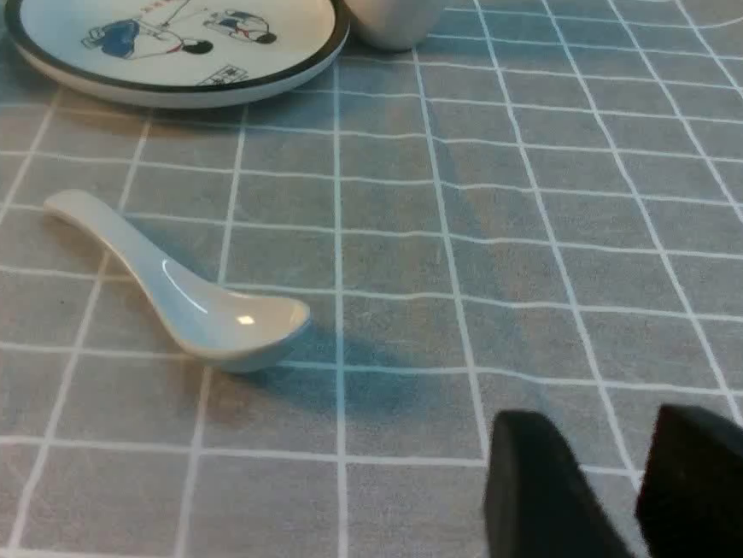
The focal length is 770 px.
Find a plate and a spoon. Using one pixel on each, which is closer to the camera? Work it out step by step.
Plate: pixel (164, 25), depth ≈ 46.1 cm
Spoon: pixel (232, 328), depth ≈ 27.8 cm
Depths: 27.8 < 46.1
Closer: spoon
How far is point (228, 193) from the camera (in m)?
0.358
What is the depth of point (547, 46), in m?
0.491
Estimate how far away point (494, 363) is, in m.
0.293
